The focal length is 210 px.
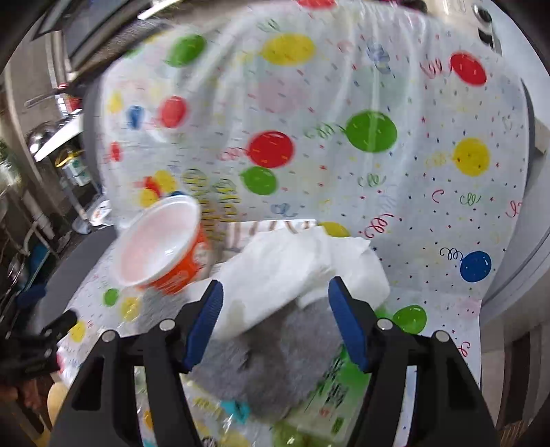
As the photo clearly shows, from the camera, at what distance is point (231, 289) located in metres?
0.147

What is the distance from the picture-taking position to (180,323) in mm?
74

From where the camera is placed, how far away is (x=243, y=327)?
12.8 cm

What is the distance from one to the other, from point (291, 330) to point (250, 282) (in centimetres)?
4.8

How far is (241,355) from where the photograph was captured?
6.33 inches

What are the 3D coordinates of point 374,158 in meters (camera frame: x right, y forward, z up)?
(0.100, 0.186, 0.073)

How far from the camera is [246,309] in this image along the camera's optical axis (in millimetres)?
134

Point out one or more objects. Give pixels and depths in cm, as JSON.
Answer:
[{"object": "white tissue", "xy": [295, 272], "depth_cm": 14.1}, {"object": "grey cloth", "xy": [275, 358], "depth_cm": 16.2}]

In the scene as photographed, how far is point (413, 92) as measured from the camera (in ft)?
0.457

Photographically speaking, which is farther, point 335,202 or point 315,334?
point 335,202

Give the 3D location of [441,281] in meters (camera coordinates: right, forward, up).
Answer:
(0.213, 0.204, -0.063)

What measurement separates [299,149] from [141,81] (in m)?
0.254

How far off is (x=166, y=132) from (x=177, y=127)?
0.021m

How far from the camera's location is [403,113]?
153 mm

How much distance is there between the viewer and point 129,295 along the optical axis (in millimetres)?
274

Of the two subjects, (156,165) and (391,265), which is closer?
(391,265)

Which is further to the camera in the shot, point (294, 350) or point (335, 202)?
point (335, 202)

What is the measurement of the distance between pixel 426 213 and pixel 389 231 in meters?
0.049
